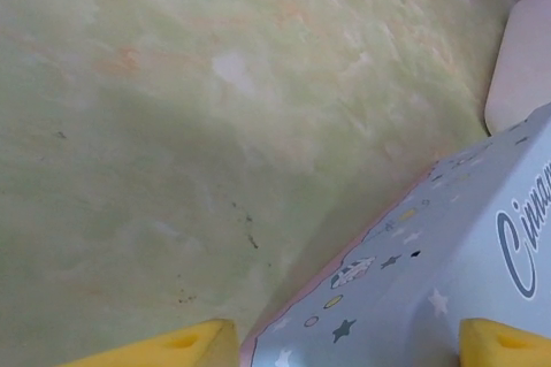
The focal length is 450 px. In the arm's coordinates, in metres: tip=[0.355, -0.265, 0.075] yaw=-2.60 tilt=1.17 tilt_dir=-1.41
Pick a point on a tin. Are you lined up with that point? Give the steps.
Tin: pixel (431, 290)
Where the gripper would land if lowered vertically: (344, 314)
Offset right in the picture ~ 0.012 m
Offset up in the picture ~ 0.004 m
Picture right, in the arm's axes = (cos(yaw), sin(yaw)) = (cos(-2.60), sin(-2.60)) = (-0.857, -0.516)
Picture up, in the arm's axes = (-sin(yaw), cos(yaw)) = (0.516, -0.857)
Move = offset right * picture right + offset up * picture up = 0.012 * (-0.857, -0.516) + 0.004 * (0.516, -0.857) = (-0.008, -0.010) m
New position = tip + move = (0.355, -0.265) + (-0.008, -0.010) = (0.347, -0.275) m
Distance to move = sqrt((-0.008)**2 + (-0.010)**2) = 0.013 m
Lined up (within 0.02 m)? 0.013 < 0.02, so yes
